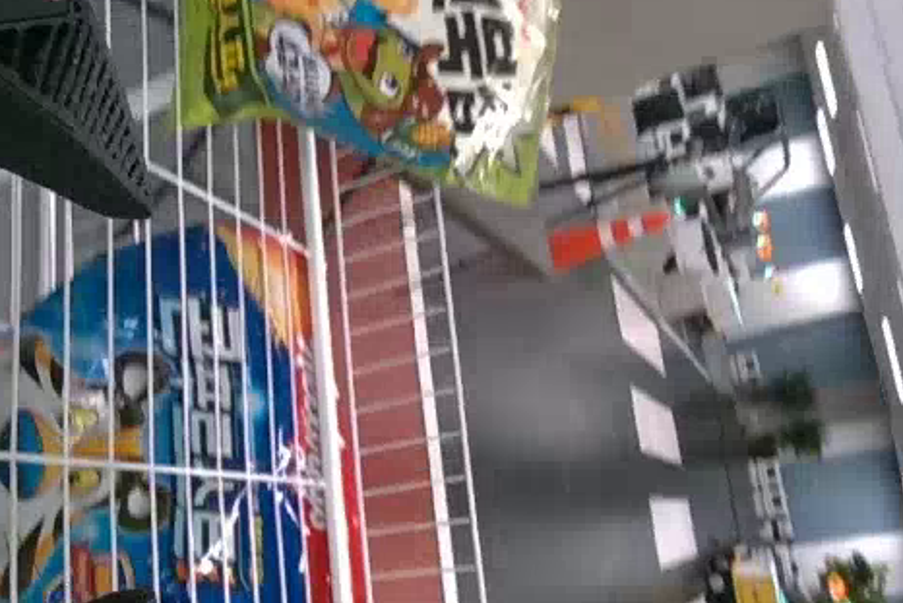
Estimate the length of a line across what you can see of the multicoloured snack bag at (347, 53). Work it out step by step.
Real span ≈ 22.4 cm
Edges: (184, 29), (548, 83)
Span in the image = sqrt((548 - 184)^2 + (83 - 29)^2) = 368 px
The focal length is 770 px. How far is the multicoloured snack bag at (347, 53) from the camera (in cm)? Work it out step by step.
Distance = focal length * real span / span in the image = 770 * 22.4 / 368 = 46.9 cm
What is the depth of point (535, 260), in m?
1.644
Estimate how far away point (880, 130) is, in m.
0.383
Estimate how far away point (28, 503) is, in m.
0.465
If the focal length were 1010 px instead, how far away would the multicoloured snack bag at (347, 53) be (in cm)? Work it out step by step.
Distance = focal length * real span / span in the image = 1010 * 22.4 / 368 = 61.5 cm
